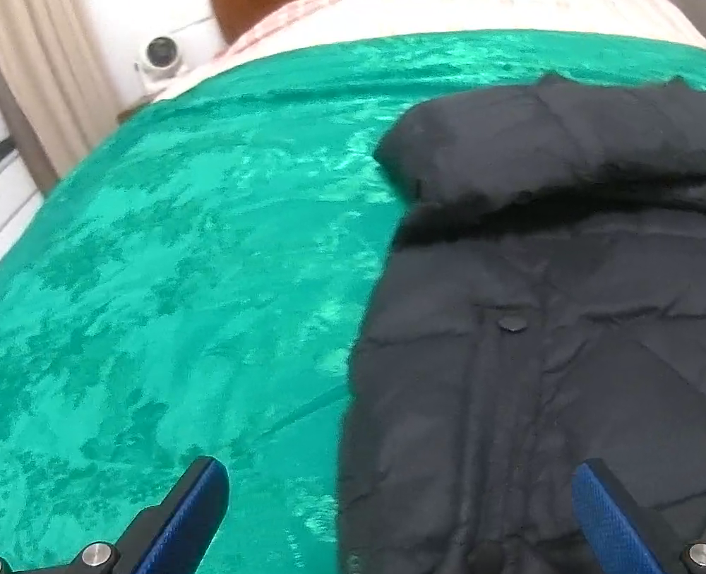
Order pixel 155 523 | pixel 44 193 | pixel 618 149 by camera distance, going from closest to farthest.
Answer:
pixel 155 523
pixel 618 149
pixel 44 193

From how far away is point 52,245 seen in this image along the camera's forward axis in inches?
20.52

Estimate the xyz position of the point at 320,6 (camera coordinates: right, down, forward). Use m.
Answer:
(-0.146, -1.047, 1.383)

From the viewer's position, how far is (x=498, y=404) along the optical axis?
0.551 ft

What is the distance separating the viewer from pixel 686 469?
0.372 ft

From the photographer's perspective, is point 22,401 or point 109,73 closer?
point 22,401

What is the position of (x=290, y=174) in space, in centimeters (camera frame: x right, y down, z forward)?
(-6.9, -12.3, 46.1)

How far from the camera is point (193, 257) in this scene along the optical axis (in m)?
0.381

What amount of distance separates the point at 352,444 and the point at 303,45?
124.7cm

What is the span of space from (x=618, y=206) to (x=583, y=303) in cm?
11.6

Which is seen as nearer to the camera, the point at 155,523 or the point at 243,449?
the point at 155,523

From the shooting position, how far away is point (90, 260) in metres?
0.441

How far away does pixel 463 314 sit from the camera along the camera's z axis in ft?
0.707

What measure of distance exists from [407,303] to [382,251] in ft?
0.324

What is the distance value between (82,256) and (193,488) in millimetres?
476

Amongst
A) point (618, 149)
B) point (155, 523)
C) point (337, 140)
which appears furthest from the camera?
point (337, 140)

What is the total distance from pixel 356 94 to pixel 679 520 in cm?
64.9

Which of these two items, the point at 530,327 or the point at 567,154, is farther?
the point at 567,154

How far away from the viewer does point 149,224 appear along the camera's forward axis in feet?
1.505

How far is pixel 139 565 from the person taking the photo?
6.2 centimetres

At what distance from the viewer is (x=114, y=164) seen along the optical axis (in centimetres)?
68.5

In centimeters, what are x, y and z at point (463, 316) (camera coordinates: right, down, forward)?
(5.5, 1.4, 21.4)

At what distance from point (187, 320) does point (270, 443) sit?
0.138 m
